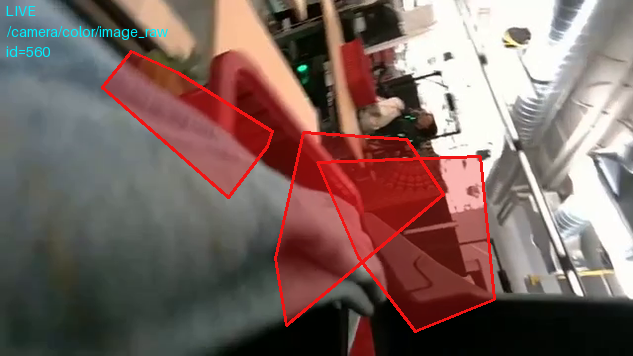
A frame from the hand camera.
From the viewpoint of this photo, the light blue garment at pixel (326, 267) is 0.067 metres away.
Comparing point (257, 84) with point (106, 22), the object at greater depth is point (106, 22).
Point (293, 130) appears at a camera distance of 0.399 metres.
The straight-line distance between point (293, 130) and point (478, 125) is 4.155 metres.
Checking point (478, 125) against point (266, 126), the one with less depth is point (266, 126).
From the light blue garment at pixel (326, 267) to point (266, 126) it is 0.333 metres.
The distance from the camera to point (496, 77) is 3.993 metres.
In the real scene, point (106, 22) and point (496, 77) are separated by 4.514 metres, point to point.
